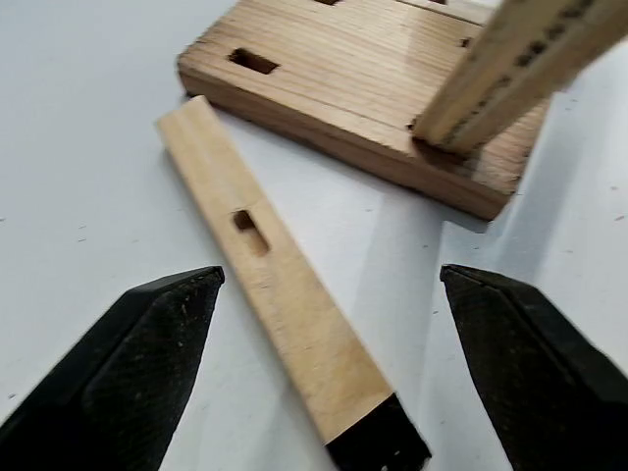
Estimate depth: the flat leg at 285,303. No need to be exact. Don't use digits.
Fourteen centimetres
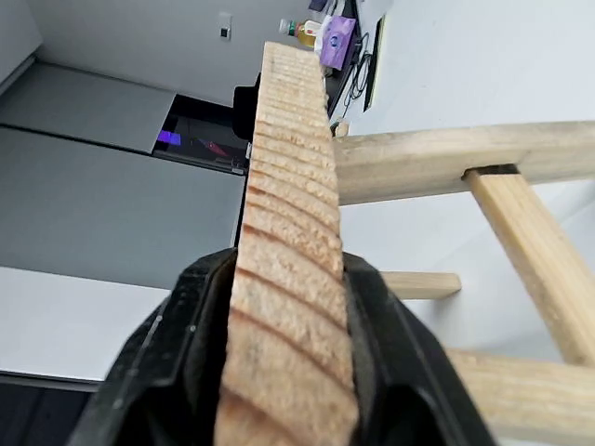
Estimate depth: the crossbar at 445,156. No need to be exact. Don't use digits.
Eleven centimetres
